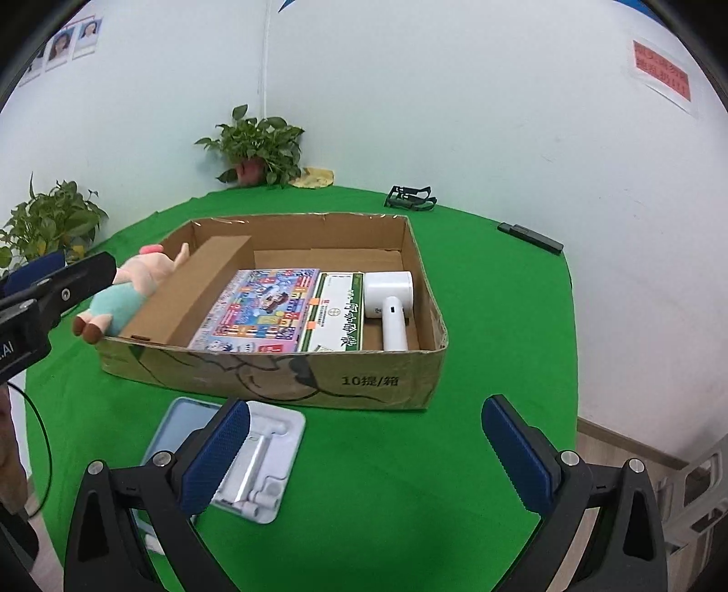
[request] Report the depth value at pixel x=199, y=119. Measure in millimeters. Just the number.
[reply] 883
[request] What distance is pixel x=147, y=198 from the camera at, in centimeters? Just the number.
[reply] 89.5
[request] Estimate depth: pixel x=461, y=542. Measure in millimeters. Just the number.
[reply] 182
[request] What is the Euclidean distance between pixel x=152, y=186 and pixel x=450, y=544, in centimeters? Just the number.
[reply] 147.2
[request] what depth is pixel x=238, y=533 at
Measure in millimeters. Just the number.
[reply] 185
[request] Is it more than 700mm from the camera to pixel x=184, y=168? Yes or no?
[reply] Yes.
